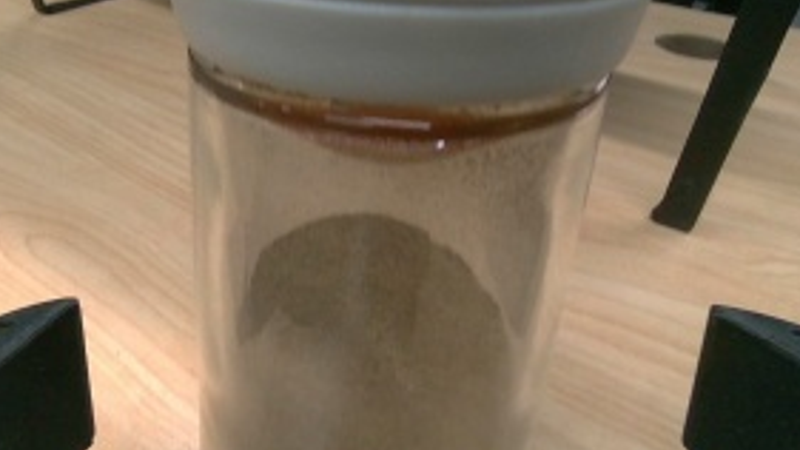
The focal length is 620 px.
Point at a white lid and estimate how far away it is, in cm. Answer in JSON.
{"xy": [374, 18], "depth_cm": 5.4}
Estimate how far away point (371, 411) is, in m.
0.085
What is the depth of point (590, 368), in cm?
16.1
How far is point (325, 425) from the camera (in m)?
0.087
